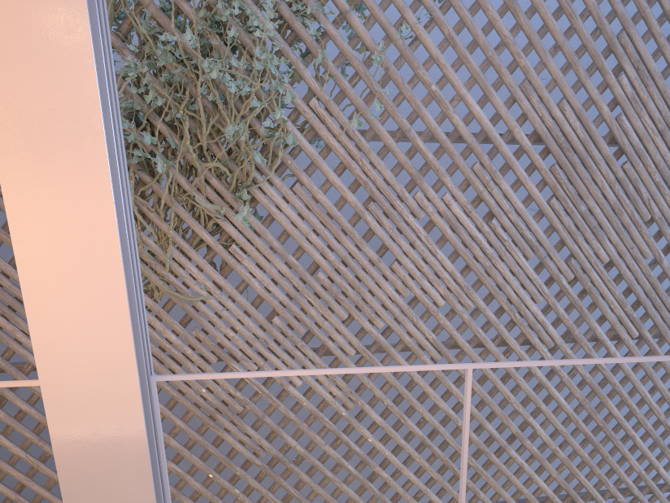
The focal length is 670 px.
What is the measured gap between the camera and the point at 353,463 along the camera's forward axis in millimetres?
4140

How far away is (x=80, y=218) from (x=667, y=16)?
2.72 meters

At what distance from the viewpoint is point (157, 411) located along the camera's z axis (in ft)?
3.84

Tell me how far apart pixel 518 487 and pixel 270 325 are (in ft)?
4.48

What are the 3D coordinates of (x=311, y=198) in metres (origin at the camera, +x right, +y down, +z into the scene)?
(-0.09, -0.17, 2.76)

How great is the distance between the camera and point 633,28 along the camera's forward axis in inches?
120

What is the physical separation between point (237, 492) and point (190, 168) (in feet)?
3.94

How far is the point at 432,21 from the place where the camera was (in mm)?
2928

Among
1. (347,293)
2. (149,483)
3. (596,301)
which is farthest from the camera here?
(596,301)

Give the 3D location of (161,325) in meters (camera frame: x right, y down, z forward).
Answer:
(-0.65, 0.26, 2.62)

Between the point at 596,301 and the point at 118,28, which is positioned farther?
the point at 596,301

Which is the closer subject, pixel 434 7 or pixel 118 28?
pixel 118 28

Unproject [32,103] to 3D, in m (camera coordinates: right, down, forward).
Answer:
(-0.40, -0.18, 1.06)

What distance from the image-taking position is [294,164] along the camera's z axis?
2.74m

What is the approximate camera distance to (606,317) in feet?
10.1

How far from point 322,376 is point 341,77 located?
1.02m

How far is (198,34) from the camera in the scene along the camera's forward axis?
8.99 ft

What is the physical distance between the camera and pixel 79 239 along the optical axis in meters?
1.07

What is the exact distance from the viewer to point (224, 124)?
8.82 ft

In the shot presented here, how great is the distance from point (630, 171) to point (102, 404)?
260 cm

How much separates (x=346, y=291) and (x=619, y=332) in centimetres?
127

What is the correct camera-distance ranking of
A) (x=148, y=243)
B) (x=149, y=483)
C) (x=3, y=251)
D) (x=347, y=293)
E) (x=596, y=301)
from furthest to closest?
(x=3, y=251), (x=596, y=301), (x=347, y=293), (x=148, y=243), (x=149, y=483)

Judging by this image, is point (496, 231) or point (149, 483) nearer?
point (149, 483)
